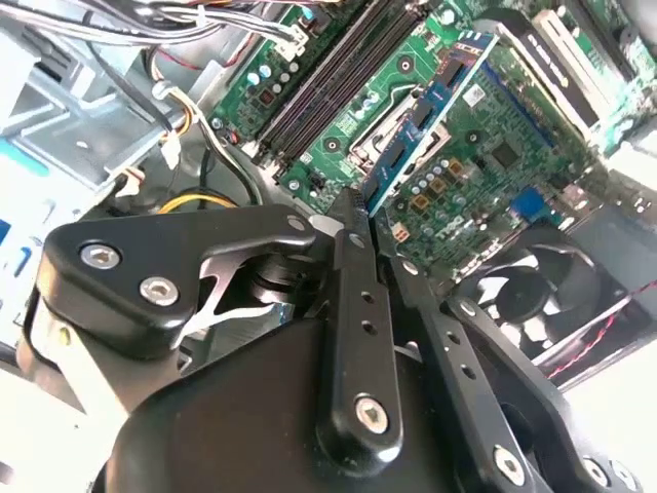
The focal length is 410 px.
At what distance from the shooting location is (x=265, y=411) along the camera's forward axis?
6.6 centimetres

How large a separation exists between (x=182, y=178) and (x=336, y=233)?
0.231 m

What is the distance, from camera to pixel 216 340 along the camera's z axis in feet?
0.953

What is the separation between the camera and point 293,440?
0.209 ft

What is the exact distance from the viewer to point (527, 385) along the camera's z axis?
3.82 inches

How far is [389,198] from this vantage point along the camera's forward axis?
12.86 inches

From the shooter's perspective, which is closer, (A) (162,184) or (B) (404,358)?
(B) (404,358)

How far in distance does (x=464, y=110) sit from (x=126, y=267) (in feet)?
0.908

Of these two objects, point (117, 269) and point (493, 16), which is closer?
point (117, 269)

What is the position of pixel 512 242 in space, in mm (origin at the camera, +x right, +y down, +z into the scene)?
(134, 0, 292)

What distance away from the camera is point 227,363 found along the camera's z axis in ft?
0.238

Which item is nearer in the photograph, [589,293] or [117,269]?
[117,269]

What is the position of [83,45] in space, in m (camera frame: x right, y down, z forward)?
(-0.124, -0.100, 0.204)

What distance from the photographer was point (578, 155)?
10.47 inches

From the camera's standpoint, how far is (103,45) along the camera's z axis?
0.688 ft

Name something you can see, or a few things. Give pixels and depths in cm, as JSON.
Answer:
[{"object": "ram", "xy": [436, 98], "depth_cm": 15.1}]

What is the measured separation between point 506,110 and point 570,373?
0.184 metres

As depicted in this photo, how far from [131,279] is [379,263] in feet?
0.250
